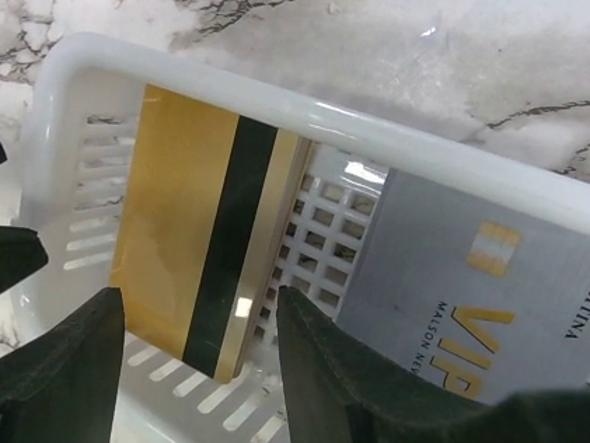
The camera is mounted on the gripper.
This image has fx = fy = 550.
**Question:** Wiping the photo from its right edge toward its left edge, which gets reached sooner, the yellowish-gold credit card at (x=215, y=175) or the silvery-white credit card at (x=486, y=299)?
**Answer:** The silvery-white credit card.

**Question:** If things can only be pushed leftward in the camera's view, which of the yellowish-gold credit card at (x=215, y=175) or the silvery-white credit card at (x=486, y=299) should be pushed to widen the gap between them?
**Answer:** The yellowish-gold credit card.

